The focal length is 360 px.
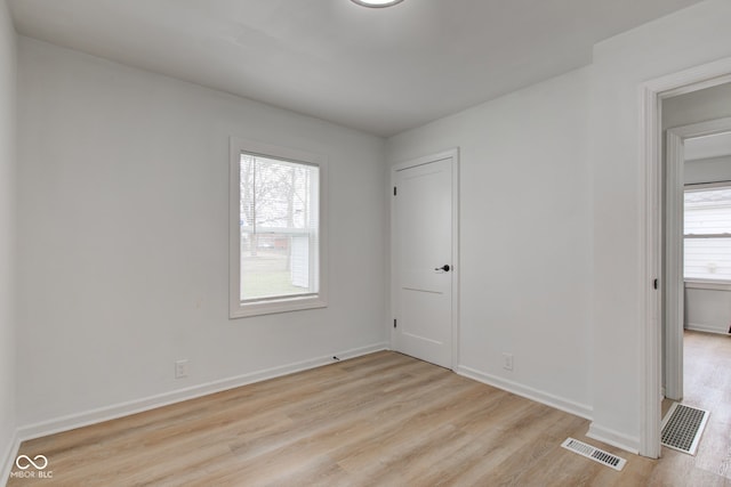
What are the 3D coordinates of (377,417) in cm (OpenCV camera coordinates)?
(9, 128, 261)

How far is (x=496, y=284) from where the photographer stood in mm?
3230

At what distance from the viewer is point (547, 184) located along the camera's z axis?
2865 mm

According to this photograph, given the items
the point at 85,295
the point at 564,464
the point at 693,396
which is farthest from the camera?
the point at 693,396

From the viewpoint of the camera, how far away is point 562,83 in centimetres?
276

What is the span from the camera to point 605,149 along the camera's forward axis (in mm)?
2320

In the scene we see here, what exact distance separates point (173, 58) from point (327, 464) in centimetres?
289

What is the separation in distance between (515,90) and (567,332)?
80.2 inches

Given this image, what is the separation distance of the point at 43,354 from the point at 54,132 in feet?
4.85

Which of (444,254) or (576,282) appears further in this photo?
(444,254)

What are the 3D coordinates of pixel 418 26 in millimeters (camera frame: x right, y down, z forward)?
(323, -1319, 2166)

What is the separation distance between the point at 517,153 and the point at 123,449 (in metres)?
3.57

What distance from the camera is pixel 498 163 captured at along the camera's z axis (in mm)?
3215

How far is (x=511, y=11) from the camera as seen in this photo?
2021 millimetres

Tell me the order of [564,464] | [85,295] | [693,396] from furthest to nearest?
[693,396]
[85,295]
[564,464]

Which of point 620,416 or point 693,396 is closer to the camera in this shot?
point 620,416

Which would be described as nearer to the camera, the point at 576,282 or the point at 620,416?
the point at 620,416

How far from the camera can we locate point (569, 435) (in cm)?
237

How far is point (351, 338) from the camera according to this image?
4.03 m

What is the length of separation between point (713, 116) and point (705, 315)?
13.0ft

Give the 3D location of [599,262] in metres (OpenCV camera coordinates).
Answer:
(1.54, 0.13, 2.35)

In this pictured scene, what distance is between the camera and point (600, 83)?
7.68 feet

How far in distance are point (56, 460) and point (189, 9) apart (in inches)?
106
